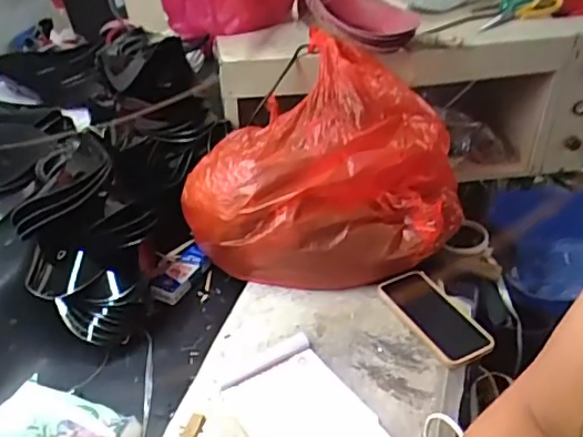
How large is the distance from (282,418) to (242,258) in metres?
0.231

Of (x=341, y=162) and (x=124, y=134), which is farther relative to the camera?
(x=124, y=134)

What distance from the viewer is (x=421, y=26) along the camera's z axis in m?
1.010

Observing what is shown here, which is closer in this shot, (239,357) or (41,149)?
(239,357)

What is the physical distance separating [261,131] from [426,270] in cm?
31.8

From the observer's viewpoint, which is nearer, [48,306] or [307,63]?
[48,306]

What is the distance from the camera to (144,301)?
0.839 meters

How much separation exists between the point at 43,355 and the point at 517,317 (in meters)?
0.684

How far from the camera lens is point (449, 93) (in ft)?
3.731

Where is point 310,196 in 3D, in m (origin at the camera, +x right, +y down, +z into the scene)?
(0.026, -0.029, 0.836)

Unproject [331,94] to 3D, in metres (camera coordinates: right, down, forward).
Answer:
(0.057, -0.175, 0.879)

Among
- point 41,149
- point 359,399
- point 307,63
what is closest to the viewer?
point 359,399

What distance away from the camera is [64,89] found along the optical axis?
1.278m

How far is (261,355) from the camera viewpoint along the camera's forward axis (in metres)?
0.785

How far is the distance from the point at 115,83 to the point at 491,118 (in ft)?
2.228

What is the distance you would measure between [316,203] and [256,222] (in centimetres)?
8.5

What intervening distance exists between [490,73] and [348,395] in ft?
1.917

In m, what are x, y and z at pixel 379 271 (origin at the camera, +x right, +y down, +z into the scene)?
(0.124, 0.074, 0.875)

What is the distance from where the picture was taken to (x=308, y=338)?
808mm

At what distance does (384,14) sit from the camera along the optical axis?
101.5 cm

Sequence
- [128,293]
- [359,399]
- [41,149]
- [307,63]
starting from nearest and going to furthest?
[359,399] → [128,293] → [307,63] → [41,149]

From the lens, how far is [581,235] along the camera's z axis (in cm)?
205.9

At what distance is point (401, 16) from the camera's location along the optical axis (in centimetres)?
102.6
